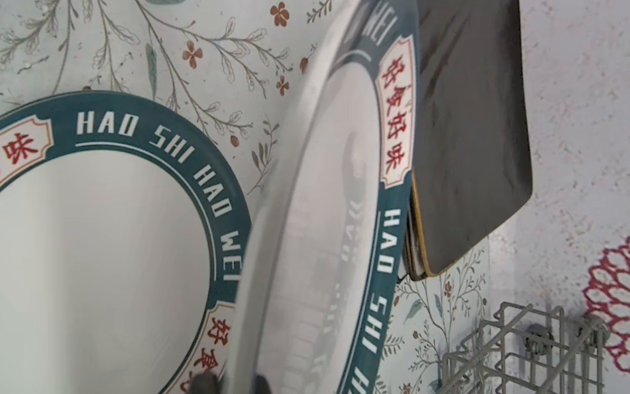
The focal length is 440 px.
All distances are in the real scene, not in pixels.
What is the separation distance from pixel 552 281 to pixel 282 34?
46.6cm

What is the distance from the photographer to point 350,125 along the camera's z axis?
7.22 inches

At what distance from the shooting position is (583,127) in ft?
1.807

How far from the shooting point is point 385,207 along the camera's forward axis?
229 mm

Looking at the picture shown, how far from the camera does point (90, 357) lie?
20.6cm

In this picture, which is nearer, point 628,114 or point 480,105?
point 480,105

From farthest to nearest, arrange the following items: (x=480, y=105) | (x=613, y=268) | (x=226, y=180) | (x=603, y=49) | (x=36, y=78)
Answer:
(x=613, y=268)
(x=603, y=49)
(x=480, y=105)
(x=226, y=180)
(x=36, y=78)

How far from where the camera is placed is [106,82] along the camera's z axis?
0.212 meters

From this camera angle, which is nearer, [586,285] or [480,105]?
[480,105]

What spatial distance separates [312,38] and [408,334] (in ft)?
0.913

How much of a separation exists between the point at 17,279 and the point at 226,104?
15.0cm

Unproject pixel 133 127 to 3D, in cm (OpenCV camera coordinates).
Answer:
(-9.0, -3.2, 20.6)

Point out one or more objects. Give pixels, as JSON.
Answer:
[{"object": "tilted round plate", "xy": [328, 209]}]

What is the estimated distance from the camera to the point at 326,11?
1.101ft

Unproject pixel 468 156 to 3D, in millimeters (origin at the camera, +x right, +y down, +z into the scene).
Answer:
(123, -34, 401)

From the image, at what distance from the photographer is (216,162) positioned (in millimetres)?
243

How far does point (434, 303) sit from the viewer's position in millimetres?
492

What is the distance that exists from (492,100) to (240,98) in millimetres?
254
